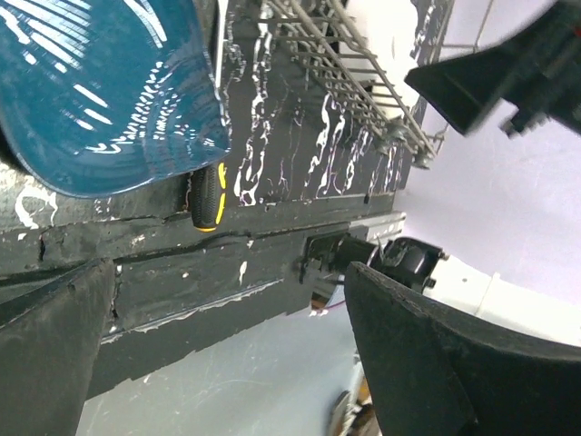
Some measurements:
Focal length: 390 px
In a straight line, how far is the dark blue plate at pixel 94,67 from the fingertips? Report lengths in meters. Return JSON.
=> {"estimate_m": 0.166}
